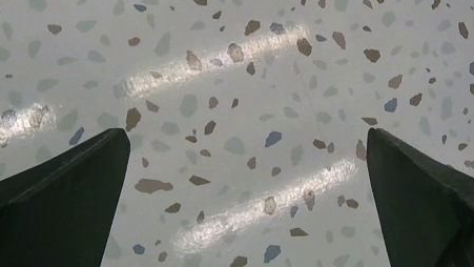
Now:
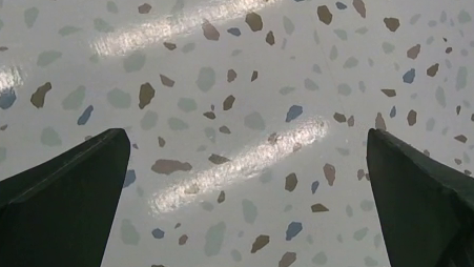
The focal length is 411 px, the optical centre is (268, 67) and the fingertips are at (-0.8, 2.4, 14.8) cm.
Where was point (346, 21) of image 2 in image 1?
[326, 53]
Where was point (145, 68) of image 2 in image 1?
[133, 95]
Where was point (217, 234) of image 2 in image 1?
[195, 253]
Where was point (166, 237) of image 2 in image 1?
[146, 253]
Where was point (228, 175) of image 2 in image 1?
[208, 195]
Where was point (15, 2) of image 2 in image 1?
[21, 36]
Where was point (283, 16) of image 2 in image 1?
[263, 48]
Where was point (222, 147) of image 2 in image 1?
[202, 169]
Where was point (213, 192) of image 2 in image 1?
[192, 212]
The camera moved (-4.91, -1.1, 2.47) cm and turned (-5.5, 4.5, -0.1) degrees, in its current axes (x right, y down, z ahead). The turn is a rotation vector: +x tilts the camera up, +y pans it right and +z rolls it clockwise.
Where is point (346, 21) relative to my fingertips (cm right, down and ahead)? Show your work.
Match in image 1: (326, 53)
Lens distortion: small
Corrected for the turn = (326, 53) rotated by (5.5, -4.5, 0.1) degrees = (294, 14)
Disparity in x = 294 - 346 = -52 px
Pixels from centre = 294 - 268 = 26 px
Depth = (focal length * move right - pixels from centre * move ahead) / disparity = (411 * (-4.91) - 26 * 2.47) / (-52) = (-2018.01 - 64.22) / (-52) = -2082.23 / (-52) = 40.0 cm
Right of the camera = (x - centre x) * depth / focal length = (346 - 268) * 40.0 / 411 = 7.6 cm
Down from the camera = (y - centre y) * depth / focal length = (21 - 67) * 40.0 / 411 = -4.5 cm
Offset = (right, down, depth) - fingertips = (7.6, -4.5, 40.0) - (-0.8, 2.4, 14.8) = (8.4, -6.9, 25.2) cm
If I closed now, would that point be between the fingertips? no
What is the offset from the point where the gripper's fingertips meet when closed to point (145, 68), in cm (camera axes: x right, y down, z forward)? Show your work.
Match in image 1: (133, 95)
Lens distortion: small
Corrected for the turn = (133, 95) rotated by (5.5, -4.5, 0.1) degrees = (96, 55)
Disparity in x = 96 - 145 = -49 px
Pixels from centre = 96 - 268 = -172 px
Depth = (focal length * move right - pixels from centre * move ahead) / disparity = (411 * (-4.91) - (-172) * 2.47) / (-49) = (-2018.01 - (-424.84)) / (-49) = -1593.17 / (-49) = 32.5 cm
Right of the camera = (x - centre x) * depth / focal length = (145 - 268) * 32.5 / 411 = -9.7 cm
Down from the camera = (y - centre y) * depth / focal length = (68 - 67) * 32.5 / 411 = 0.1 cm
Offset = (right, down, depth) - fingertips = (-9.7, 0.1, 32.5) - (-0.8, 2.4, 14.8) = (-8.9, -2.3, 17.7) cm
If I closed now, would that point be between the fingertips? no
